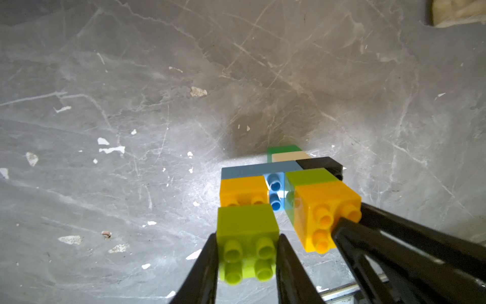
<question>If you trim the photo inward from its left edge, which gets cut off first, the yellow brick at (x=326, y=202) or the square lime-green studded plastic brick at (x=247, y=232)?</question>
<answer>The square lime-green studded plastic brick</answer>
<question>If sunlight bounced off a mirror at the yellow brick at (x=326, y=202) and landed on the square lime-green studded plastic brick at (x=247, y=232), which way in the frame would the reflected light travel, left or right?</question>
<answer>Left</answer>
